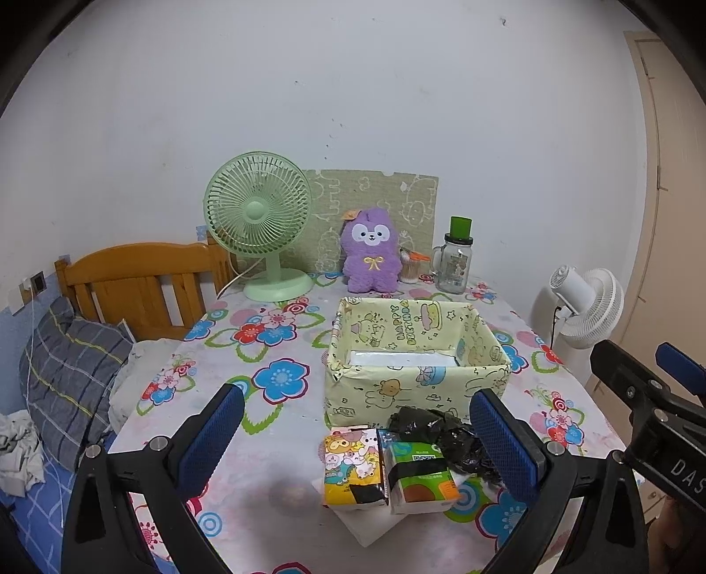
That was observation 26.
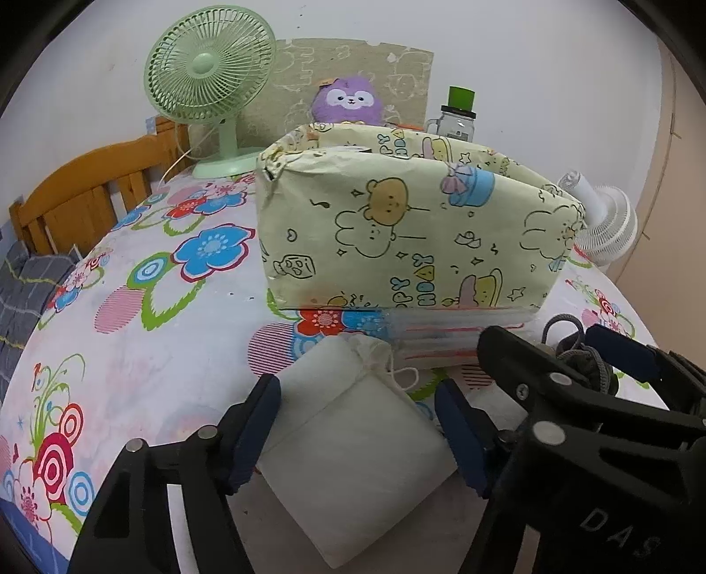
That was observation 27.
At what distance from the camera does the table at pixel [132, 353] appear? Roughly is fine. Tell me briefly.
Roughly 13 cm.
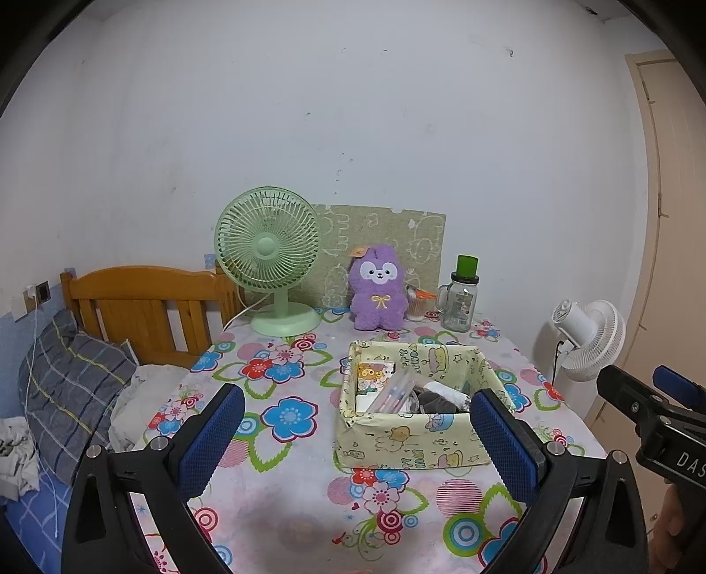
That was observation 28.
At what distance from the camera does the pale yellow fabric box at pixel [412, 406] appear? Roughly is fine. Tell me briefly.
31 cm.
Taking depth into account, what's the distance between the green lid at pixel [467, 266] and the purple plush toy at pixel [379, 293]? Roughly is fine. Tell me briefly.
I get 22 cm.
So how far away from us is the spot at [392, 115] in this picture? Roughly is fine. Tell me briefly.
It's about 58 cm away.
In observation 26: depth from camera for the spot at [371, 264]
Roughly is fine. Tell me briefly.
That's 62 cm.
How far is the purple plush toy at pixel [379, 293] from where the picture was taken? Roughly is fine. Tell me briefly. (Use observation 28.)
I'd say 63 cm.
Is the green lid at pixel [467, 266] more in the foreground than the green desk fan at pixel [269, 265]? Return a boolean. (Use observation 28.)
false
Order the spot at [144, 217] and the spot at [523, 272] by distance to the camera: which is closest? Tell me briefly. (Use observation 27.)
The spot at [523, 272] is the nearer one.
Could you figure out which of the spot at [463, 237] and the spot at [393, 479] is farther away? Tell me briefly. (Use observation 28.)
The spot at [463, 237], it's more distant.
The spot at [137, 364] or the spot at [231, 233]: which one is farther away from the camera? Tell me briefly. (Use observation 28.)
I think the spot at [137, 364].
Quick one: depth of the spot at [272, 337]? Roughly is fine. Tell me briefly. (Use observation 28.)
Maybe 59 cm.
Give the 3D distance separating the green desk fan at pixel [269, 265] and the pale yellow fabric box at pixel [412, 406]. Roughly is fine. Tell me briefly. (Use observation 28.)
The distance is about 36 cm.
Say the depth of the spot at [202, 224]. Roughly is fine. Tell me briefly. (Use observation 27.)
Its depth is about 26 cm.
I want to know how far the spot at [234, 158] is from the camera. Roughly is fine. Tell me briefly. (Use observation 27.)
42 cm.
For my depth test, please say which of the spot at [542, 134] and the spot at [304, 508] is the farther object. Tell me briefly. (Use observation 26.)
The spot at [542, 134] is the more distant one.
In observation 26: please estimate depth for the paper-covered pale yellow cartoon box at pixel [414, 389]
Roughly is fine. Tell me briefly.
I'd say 26 cm.
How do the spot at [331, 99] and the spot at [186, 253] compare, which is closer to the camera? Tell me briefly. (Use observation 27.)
The spot at [186, 253] is closer to the camera.
